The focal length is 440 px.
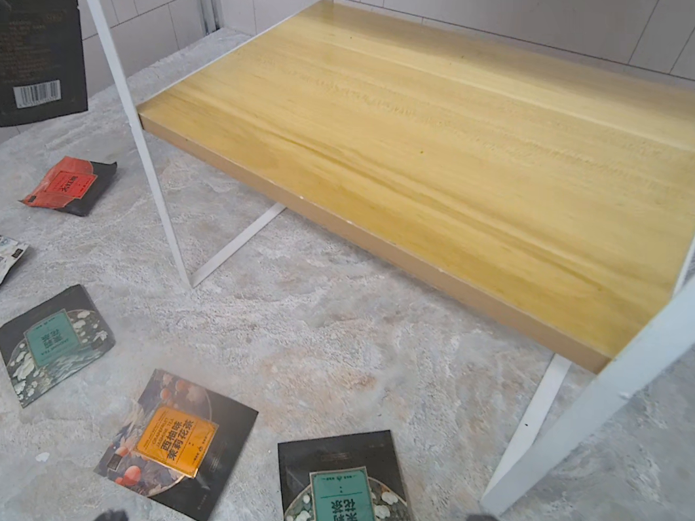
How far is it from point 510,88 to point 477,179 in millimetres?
90

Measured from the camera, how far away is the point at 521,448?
30.5 cm

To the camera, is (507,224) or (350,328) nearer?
(507,224)

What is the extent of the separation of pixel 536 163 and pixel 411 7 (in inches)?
17.36

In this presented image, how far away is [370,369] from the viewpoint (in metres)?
0.344

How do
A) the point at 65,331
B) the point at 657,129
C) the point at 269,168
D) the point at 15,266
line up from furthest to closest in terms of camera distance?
the point at 15,266
the point at 65,331
the point at 657,129
the point at 269,168

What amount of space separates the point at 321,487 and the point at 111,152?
47.5 cm

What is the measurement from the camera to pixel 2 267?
402 mm

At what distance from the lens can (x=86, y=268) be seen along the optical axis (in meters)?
0.409

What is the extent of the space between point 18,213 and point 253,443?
1.281 ft

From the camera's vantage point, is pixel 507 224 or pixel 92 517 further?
pixel 92 517

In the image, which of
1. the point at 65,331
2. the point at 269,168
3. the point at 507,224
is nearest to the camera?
the point at 507,224

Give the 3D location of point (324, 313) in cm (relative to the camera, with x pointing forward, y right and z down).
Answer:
(37.8, -2.2, 4.4)

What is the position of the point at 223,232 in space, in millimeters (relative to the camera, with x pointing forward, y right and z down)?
(445, -131, -26)

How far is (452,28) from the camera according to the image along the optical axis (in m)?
0.576

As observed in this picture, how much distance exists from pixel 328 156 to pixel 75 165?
413 mm

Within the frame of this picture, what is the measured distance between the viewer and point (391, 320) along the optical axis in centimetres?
37.5

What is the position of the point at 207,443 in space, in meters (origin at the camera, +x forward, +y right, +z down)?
(0.300, -0.101, 0.123)

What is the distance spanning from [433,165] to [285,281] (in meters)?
0.205

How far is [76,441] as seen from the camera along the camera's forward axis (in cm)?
29.7

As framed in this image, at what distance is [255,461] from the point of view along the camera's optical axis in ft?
0.964

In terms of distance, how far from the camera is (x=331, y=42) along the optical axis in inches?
13.15
